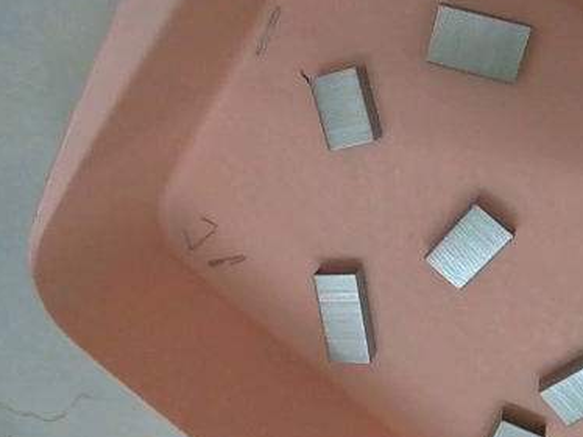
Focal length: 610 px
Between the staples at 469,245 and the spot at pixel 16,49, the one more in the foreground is the staples at 469,245.
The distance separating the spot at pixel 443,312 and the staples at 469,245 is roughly 2.4 cm.
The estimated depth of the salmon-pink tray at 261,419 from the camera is 16.2 cm.
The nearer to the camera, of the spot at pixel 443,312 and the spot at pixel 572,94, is the spot at pixel 572,94.
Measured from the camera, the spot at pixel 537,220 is 14.3 cm away.
